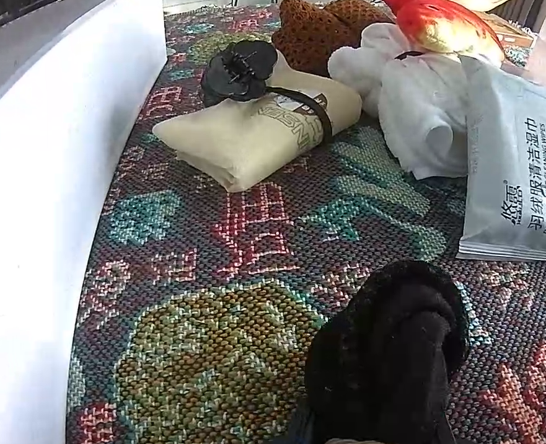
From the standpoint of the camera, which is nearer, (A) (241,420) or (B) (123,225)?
(A) (241,420)

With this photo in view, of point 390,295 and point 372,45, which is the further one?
point 372,45

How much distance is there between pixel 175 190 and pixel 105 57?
0.324 feet

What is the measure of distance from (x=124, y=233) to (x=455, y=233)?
6.85 inches

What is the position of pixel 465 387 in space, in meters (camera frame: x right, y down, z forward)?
(0.074, 0.063, 0.124)

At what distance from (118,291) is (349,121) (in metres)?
0.166

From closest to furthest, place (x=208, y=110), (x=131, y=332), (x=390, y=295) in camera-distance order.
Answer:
1. (x=390, y=295)
2. (x=131, y=332)
3. (x=208, y=110)

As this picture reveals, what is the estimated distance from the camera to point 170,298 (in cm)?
16.2

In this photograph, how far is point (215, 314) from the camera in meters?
0.156

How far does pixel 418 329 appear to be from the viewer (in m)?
0.094

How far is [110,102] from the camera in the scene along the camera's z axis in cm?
22.1

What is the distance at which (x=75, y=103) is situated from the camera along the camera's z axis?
0.170 meters

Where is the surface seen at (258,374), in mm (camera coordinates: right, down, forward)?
(-7, 56, 135)

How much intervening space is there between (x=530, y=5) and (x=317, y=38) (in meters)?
2.647

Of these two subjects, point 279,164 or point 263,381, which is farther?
point 279,164

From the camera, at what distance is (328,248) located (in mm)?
178

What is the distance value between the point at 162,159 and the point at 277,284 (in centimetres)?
12.5

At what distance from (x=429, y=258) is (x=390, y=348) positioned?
0.090 meters

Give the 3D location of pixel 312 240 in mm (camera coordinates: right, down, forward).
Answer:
(19, 9, 182)

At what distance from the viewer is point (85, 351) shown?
0.480 feet

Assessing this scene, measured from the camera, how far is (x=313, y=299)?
158 millimetres

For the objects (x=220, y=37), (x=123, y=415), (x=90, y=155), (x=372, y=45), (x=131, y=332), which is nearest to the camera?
(x=123, y=415)

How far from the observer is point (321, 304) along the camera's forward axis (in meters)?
0.156
